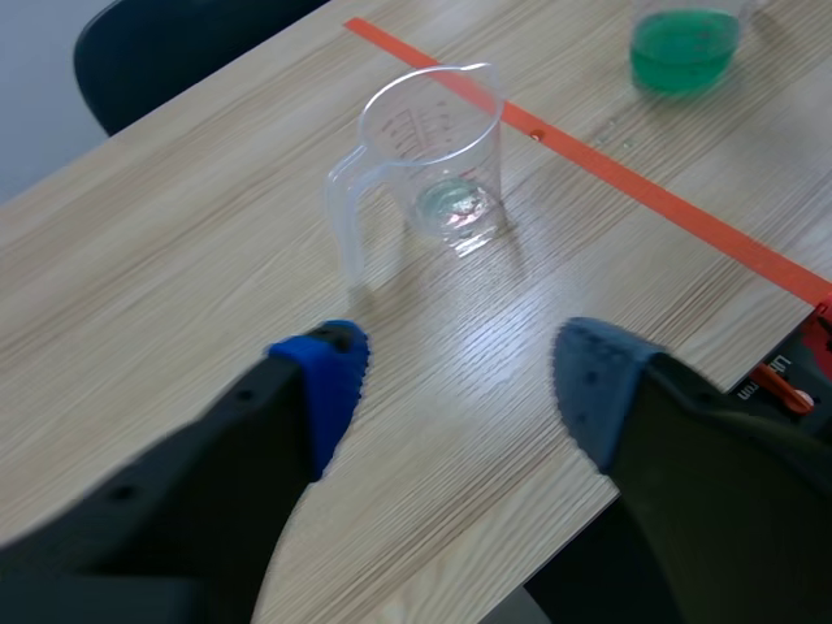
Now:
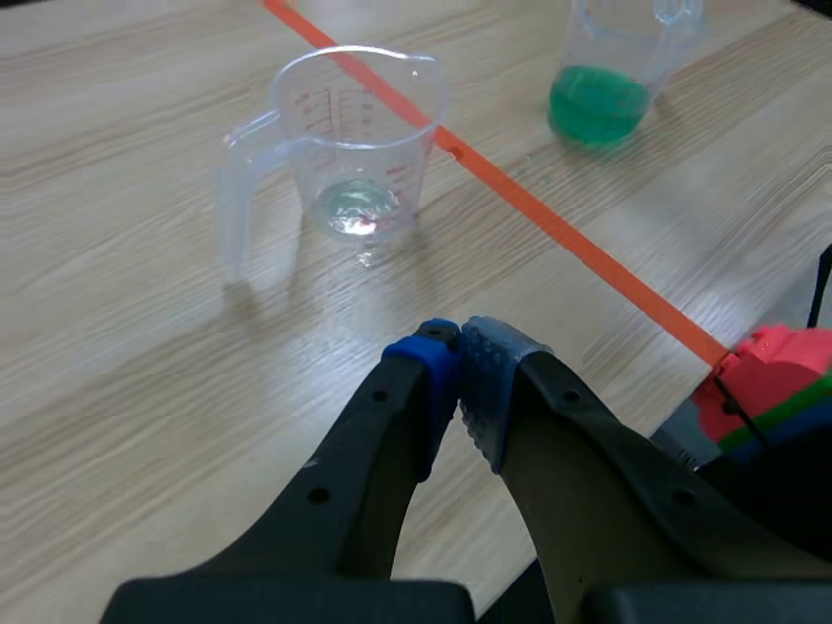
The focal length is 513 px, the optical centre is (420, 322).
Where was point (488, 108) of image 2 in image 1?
[568, 81]
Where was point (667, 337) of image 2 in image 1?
[762, 281]
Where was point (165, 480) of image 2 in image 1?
hidden
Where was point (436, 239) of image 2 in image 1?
[521, 220]
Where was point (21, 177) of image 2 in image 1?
[203, 226]
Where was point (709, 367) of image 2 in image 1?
[810, 306]
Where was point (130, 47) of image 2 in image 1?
[262, 102]
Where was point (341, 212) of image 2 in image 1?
[435, 212]
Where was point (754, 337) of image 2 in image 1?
out of view
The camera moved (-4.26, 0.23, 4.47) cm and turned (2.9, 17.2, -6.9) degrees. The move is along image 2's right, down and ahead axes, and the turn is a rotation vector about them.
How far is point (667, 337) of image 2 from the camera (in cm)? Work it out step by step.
Same point in image 1: (762, 281)
Lens distortion: small
Corrected for the turn = (762, 281) rotated by (-2.9, -17.2, 6.9) degrees = (573, 338)
Parallax in x = 573 − 667 = -94 px
Pixels from centre = 573 − 420 = 153 px
Depth = (focal length × move right − pixels from centre × move ahead) / parallax = (513 × (-4.26) − 153 × 4.47) / (-94) = (-2185.38 − 683.91) / (-94) = -2869.29 / (-94) = 30.5 cm
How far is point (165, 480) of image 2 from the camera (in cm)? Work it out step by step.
Same point in image 1: hidden, so can't triangulate
Depth ≈ 23.2 cm
